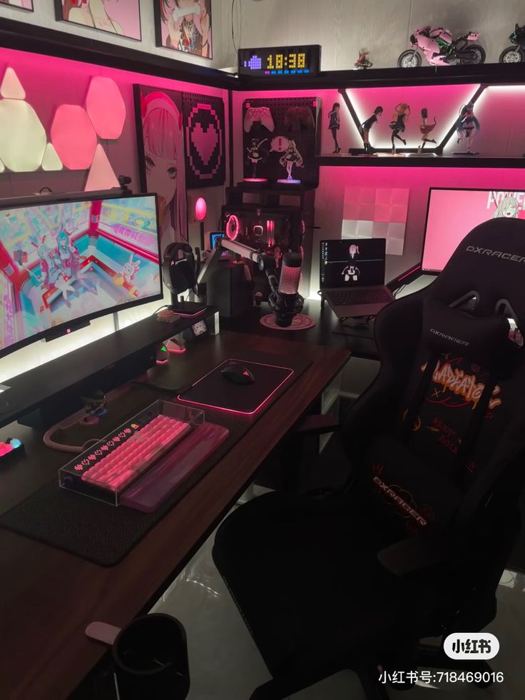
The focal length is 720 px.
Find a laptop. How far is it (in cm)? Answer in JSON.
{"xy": [354, 276], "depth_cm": 263.8}
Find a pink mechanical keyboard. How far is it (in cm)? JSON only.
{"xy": [136, 453], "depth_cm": 169.6}
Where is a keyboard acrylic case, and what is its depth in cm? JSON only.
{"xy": [128, 451], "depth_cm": 169.9}
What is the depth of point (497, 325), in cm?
166.7
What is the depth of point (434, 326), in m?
1.792
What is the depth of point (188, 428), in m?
1.795
